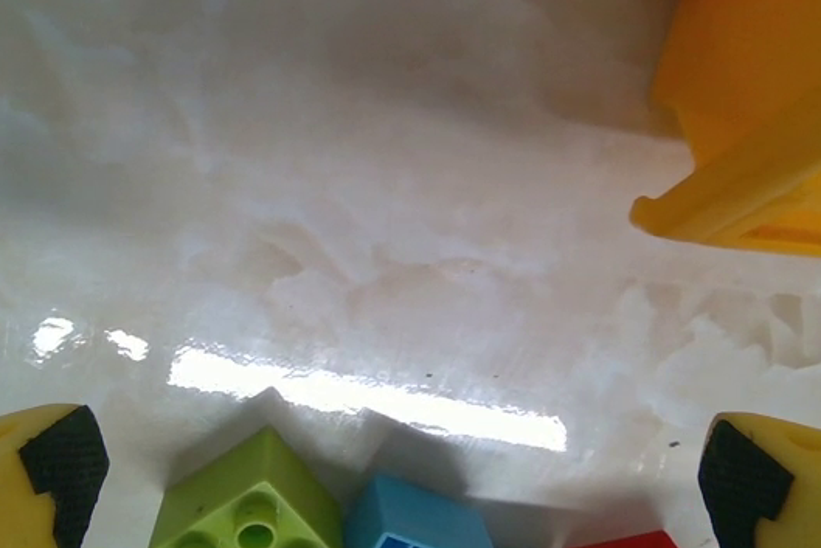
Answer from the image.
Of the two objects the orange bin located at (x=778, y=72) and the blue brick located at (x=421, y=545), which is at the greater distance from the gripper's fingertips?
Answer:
The orange bin
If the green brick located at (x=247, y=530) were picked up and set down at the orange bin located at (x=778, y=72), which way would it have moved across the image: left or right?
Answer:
Right
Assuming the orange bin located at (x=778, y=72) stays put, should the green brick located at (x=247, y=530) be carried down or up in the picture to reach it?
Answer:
Up
